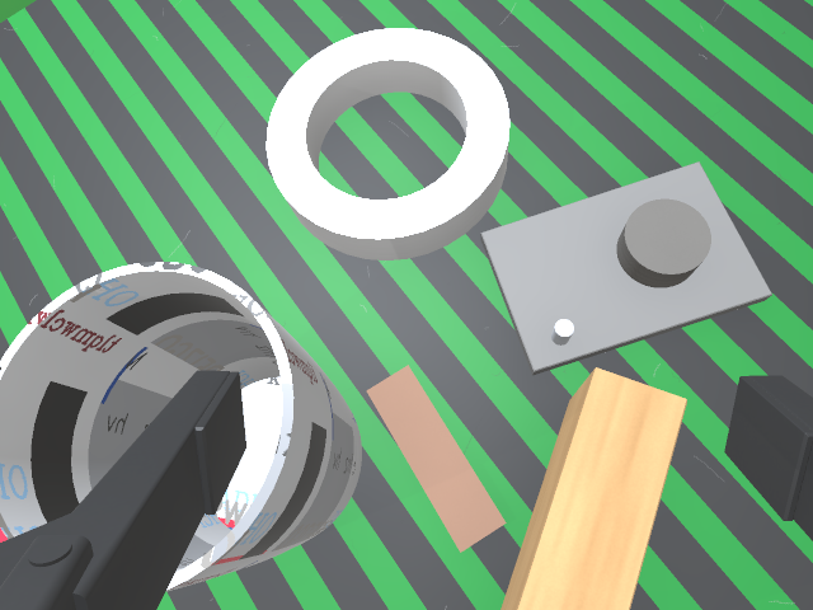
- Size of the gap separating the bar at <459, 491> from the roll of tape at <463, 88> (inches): 2.0
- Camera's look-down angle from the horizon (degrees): 70
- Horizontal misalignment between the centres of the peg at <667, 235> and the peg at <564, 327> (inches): 2.3
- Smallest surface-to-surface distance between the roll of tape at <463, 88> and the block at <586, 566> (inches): 3.5
